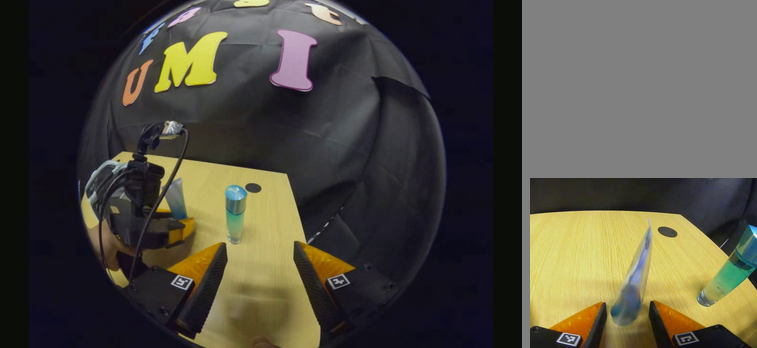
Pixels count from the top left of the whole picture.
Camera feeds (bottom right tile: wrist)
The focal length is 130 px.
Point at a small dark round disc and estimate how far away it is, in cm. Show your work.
Location: (667, 231)
Edges: (657, 229), (677, 234)
Span in the image = √((677 − 657)² + (234 − 229)²) = 21 px
Real span ≈ 5.4 cm
Depth = focal length × real span ÷ span in the image = 130 × 5.4 ÷ 21 = 33.4 cm
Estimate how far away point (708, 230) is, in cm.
52.8
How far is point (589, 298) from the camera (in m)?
0.148
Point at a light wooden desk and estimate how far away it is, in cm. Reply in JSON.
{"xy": [566, 250], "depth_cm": 21.3}
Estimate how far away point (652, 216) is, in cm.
39.3
